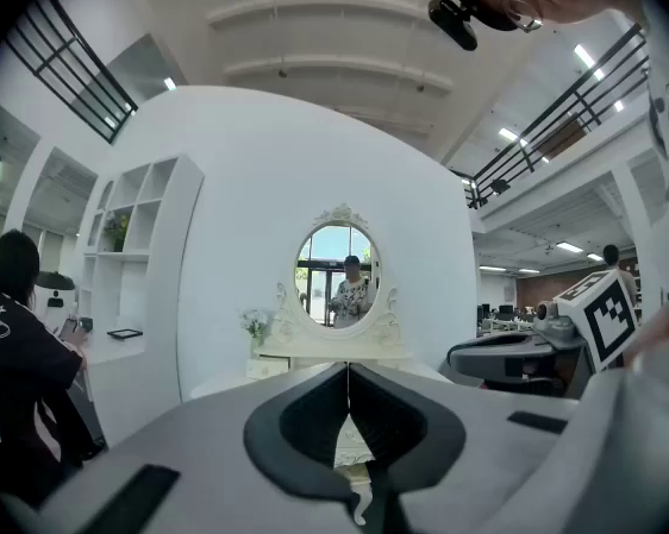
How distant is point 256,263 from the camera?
977 millimetres

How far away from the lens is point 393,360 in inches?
29.21

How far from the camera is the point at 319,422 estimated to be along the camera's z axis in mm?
72

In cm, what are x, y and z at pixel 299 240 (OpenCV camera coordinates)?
(-18.6, -13.9, 94.6)

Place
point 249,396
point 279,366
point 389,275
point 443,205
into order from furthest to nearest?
point 443,205, point 389,275, point 279,366, point 249,396

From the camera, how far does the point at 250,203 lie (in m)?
1.037

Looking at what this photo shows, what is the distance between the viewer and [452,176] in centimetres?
114.9

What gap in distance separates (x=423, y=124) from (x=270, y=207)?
4.776 meters

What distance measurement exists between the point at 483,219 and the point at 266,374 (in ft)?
14.006

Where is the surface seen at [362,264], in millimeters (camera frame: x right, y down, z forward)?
(157, -14, 1003)

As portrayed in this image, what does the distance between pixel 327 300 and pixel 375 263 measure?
0.333m

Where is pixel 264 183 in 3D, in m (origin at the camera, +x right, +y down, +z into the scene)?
(-0.443, -0.528, 1.061)

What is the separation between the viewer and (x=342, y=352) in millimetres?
807

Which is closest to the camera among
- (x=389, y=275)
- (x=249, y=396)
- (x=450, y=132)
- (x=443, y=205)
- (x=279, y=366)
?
(x=249, y=396)

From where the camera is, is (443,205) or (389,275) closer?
(389,275)

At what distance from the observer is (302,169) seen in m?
1.081

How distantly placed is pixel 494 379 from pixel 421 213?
111.3cm

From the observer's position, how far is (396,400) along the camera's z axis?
0.062 meters

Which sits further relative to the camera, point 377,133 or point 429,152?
point 429,152

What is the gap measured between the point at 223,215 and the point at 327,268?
735mm

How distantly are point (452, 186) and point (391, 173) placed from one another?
504mm

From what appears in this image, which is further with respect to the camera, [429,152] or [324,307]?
[429,152]

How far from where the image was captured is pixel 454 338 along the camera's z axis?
0.909 metres
